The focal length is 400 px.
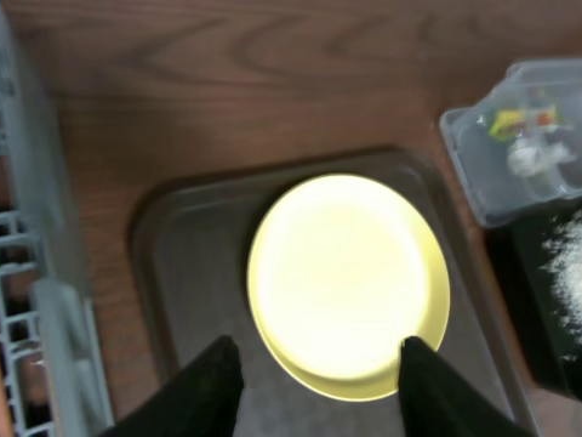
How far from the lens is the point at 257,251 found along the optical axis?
1.025ft

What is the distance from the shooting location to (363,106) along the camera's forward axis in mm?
409

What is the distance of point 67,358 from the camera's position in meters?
0.18

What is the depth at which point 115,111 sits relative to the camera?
32.6cm

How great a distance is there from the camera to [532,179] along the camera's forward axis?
0.40 meters

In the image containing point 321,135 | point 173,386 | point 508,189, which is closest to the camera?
point 173,386

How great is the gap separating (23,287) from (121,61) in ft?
0.64

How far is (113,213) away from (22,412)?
136 millimetres

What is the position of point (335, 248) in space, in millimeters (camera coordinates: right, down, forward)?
(39, 26, 346)

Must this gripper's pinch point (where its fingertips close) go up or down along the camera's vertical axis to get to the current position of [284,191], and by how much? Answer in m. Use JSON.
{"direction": "up", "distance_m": 0.058}

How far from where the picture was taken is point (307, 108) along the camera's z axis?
0.39 m

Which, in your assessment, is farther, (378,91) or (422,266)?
(378,91)

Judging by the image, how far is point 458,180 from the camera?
42.0 cm

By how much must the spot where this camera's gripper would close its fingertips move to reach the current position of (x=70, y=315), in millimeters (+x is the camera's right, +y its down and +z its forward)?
(-115, 15, 109)

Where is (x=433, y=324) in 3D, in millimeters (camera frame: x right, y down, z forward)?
(128, 95, 345)

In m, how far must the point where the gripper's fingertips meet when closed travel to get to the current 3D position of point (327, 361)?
0.24

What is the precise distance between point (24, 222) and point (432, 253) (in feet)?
1.02

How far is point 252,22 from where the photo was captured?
39.4 cm

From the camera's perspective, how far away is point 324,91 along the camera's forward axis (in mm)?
398

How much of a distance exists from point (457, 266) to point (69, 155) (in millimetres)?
357

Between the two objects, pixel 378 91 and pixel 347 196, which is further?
pixel 378 91

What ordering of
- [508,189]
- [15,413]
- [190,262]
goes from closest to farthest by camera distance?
[15,413] < [190,262] < [508,189]

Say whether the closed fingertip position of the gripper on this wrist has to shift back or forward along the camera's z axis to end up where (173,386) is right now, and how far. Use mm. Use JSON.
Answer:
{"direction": "back", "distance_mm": 25}

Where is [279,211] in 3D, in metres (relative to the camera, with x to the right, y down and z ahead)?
(-0.009, -0.005, 0.326)

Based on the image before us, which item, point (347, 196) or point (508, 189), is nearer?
point (347, 196)

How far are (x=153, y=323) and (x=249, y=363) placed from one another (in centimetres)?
7.6

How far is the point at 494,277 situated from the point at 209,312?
290 millimetres
